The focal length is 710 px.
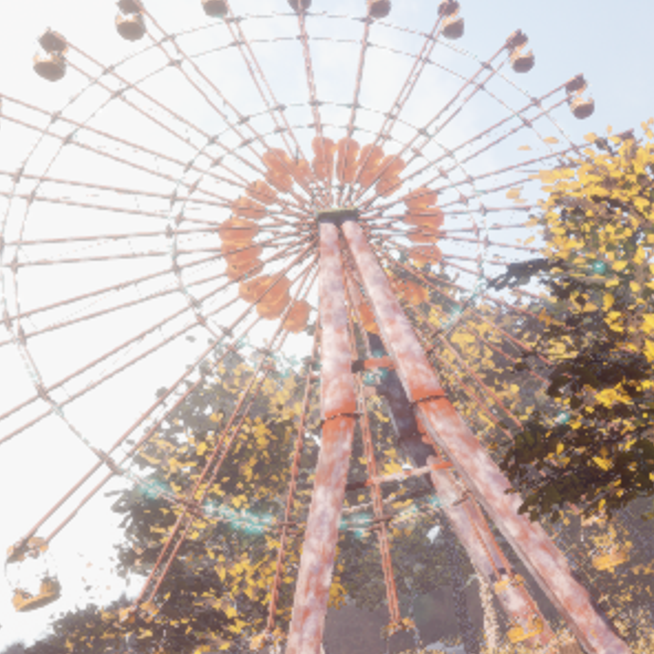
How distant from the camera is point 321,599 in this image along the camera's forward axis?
2871 cm

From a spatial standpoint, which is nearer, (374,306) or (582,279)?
(582,279)

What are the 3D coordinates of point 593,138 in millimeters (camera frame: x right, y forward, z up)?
(9501, 23530, 6725)

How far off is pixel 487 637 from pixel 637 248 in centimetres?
5417

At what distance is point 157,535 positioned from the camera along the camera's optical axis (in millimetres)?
46082

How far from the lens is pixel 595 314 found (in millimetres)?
25924

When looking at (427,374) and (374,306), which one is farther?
(374,306)

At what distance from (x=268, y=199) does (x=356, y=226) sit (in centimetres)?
696

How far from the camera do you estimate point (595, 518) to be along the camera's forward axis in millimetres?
33228

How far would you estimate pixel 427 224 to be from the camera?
1592 inches

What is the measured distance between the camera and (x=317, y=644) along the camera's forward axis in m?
27.9

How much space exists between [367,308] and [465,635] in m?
38.5

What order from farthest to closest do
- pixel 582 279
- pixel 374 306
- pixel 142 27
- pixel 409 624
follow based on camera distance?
pixel 142 27 > pixel 374 306 > pixel 409 624 > pixel 582 279

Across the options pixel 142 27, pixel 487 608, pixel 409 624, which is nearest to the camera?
pixel 409 624

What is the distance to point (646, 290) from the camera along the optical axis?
23618mm

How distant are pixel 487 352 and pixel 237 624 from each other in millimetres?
41340

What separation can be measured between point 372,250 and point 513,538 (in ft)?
54.2

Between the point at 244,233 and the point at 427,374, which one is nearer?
the point at 427,374

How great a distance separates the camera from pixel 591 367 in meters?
19.8

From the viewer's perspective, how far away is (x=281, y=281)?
38635mm

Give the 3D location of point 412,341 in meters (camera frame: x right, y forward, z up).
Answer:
(4.42, 34.66, -0.68)

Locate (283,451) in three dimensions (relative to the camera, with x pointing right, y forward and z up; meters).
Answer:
(-2.17, 45.19, -7.60)

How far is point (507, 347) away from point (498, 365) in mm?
2331
